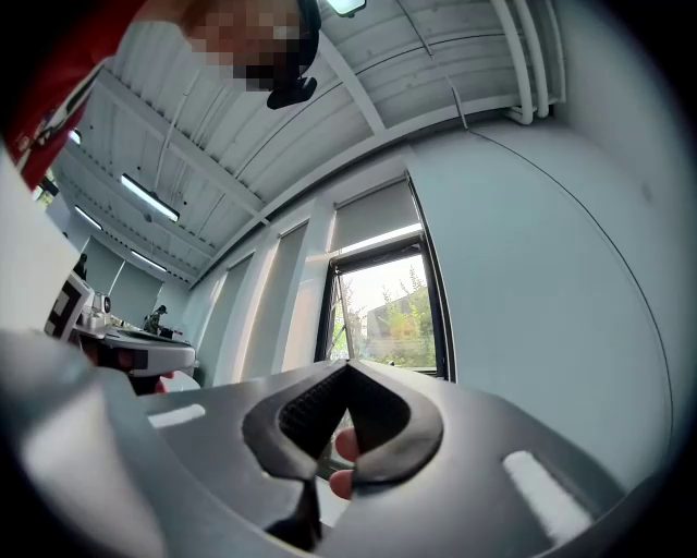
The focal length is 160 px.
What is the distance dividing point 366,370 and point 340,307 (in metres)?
1.182

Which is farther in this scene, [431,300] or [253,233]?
[253,233]

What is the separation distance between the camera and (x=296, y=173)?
158.5cm

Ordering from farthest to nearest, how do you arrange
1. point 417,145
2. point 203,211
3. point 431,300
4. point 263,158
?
point 203,211, point 263,158, point 417,145, point 431,300

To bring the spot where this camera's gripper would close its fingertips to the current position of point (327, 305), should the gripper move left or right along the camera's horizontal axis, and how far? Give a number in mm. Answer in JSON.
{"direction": "left", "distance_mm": 135}

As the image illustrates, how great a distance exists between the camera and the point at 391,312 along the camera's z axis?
111.6 centimetres

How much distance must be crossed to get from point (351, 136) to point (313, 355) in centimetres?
179.2

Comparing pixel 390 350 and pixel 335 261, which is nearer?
pixel 390 350

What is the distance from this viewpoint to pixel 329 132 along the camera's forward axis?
1.192 metres

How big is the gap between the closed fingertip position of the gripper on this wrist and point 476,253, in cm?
61.5

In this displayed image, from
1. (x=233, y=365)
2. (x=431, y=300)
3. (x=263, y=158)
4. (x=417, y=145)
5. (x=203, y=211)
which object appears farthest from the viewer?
(x=203, y=211)

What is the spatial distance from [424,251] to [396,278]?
0.286 meters

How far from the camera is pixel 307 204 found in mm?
1574

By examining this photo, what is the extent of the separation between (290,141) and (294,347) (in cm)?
177.1

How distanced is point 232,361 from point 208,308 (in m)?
1.879

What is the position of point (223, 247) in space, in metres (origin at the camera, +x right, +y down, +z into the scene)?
(-2.239, -0.598, 2.553)

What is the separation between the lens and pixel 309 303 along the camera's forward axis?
1.012 metres

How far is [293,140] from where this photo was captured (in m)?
1.256

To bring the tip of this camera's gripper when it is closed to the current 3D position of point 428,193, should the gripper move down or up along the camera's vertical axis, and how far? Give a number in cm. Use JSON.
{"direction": "up", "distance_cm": 50.0}

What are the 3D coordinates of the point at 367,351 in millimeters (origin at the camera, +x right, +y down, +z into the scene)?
(140, 509, 1144)

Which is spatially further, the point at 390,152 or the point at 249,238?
the point at 249,238

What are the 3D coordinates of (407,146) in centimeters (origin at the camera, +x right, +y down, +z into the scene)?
(48.5, -109.6, 109.1)

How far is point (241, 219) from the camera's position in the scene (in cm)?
217.7

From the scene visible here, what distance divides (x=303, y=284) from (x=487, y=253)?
0.924 metres

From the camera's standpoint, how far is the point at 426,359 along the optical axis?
36.10 inches

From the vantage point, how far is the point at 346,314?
1.283m

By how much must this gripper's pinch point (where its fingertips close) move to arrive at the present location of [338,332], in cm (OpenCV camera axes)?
(-6.7, 32.5, 107.2)
